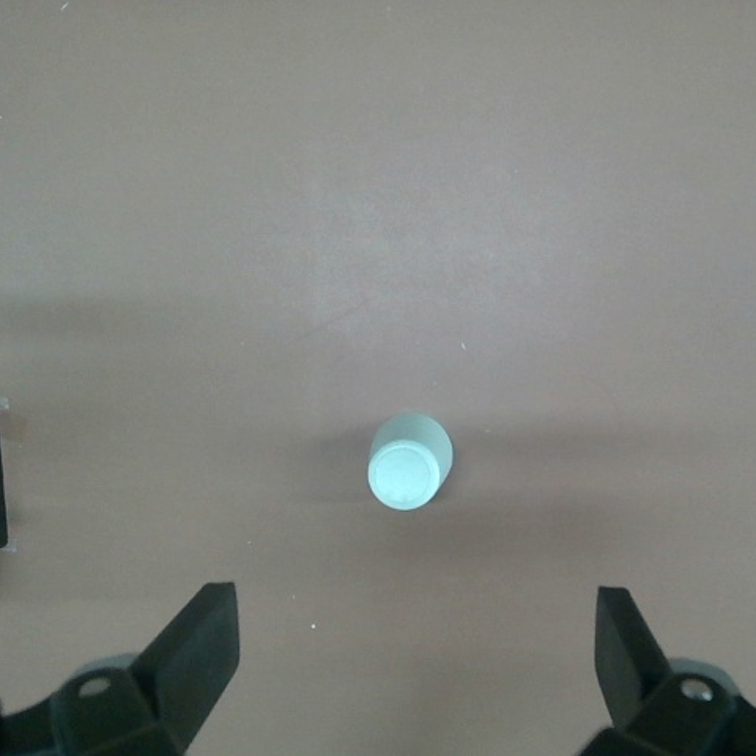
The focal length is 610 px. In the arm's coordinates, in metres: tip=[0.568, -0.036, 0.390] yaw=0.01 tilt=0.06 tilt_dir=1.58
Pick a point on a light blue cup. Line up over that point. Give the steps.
Light blue cup: pixel (413, 448)
Where the gripper would land: (448, 422)
Offset right in the image ≈ -0.026 m
Offset up in the image ≈ -0.009 m
Image right, in the arm's axes = (cos(yaw), sin(yaw)) = (cos(0.01), sin(0.01)) = (1.000, 0.010)
Image up, in the arm's axes = (-sin(yaw), cos(yaw)) = (-0.010, 1.000)
Move = offset right × image right + offset up × image up = -0.026 × (1.000, 0.010) + (-0.009) × (-0.010, 1.000) = (-0.026, -0.009) m
New position = tip + move = (0.568, -0.036) + (-0.026, -0.009) = (0.542, -0.045) m
Distance to move = √((-0.026)² + (-0.009)²) = 0.028 m
Lined up to begin with (within 0.02 m)? 0.028 ≥ 0.02, so no
